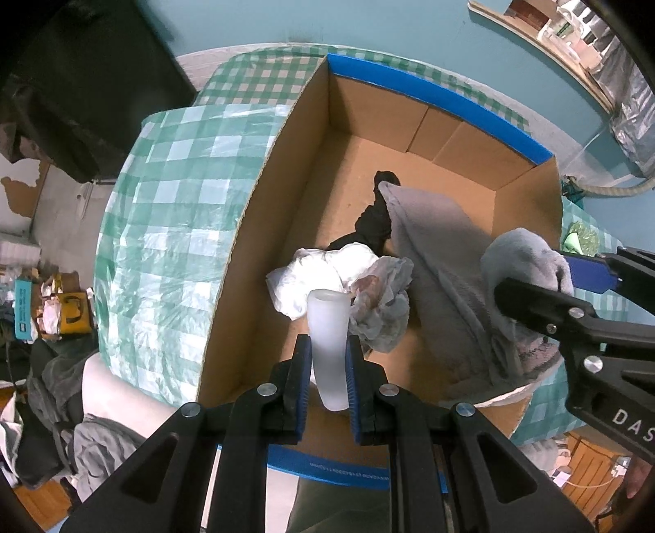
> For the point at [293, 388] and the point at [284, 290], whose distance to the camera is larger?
the point at [284, 290]
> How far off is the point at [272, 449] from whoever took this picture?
14 centimetres
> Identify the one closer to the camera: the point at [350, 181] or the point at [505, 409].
the point at [505, 409]
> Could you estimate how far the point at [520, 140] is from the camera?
15 centimetres
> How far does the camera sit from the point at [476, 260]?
17 centimetres
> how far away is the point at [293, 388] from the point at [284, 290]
12 centimetres
